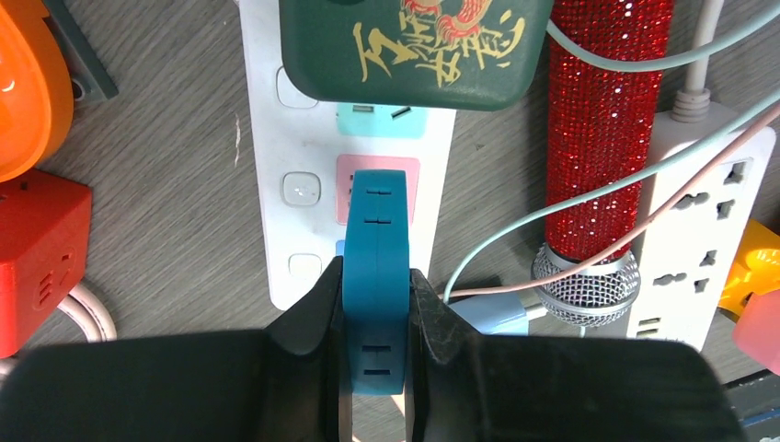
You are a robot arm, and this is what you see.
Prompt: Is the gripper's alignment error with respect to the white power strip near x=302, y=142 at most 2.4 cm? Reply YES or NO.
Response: NO.

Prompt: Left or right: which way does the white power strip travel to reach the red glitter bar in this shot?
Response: right

